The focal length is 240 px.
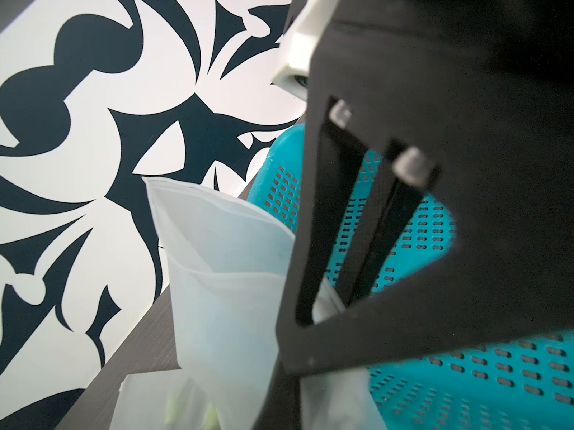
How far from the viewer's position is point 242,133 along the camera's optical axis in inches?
20.06

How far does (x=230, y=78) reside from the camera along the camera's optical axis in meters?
0.465

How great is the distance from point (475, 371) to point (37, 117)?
576 millimetres

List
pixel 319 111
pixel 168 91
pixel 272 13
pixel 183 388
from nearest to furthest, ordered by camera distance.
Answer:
pixel 319 111, pixel 183 388, pixel 168 91, pixel 272 13

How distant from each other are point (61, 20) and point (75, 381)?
0.580 meters

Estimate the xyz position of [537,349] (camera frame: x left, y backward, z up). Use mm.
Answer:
(-188, -177, -95)

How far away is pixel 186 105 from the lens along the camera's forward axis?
0.438m

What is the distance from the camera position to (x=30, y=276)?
402 mm

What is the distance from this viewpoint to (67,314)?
44.7 centimetres

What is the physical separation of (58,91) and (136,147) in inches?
4.41

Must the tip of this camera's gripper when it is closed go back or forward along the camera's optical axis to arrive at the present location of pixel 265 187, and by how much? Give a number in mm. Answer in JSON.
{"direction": "forward", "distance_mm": 208}

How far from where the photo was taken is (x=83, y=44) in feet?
1.128

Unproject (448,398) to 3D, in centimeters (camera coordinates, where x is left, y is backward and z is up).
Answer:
(-12.2, -18.1, -12.9)

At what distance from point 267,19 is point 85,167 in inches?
16.18

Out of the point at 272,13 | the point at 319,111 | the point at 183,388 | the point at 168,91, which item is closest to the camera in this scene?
the point at 319,111

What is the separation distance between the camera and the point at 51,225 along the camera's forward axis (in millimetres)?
394

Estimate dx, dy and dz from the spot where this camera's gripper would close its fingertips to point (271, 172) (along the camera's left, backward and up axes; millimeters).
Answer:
(22, -215, 100)

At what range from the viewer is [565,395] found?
161 millimetres

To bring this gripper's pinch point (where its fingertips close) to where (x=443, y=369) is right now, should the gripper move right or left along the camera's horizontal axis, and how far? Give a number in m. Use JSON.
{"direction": "right", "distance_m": 0.127}

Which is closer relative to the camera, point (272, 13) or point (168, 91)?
point (168, 91)

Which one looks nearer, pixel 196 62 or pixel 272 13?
pixel 196 62

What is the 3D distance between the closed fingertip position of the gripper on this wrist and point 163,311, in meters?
0.440

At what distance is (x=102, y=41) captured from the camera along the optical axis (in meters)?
0.353

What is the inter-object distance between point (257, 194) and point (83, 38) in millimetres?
331

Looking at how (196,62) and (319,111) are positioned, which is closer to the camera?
(319,111)

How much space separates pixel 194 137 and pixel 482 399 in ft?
1.663

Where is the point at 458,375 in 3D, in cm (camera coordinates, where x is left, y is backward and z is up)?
(-13.8, -19.3, -12.1)
